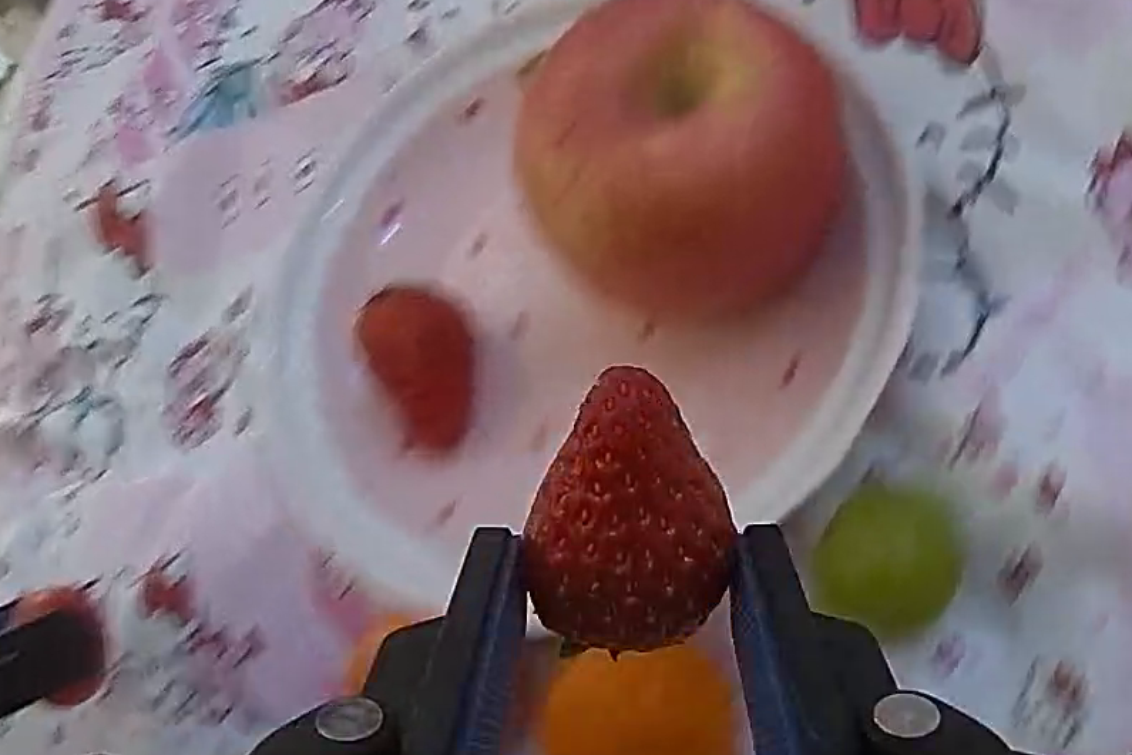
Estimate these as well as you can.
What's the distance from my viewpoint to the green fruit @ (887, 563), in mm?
167 mm
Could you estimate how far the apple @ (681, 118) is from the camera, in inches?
7.4 in
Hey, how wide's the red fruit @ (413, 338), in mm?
30 mm
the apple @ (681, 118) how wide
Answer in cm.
8.0 cm
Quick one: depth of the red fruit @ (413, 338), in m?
0.237 m
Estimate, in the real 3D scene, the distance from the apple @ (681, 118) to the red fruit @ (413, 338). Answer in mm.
98 mm
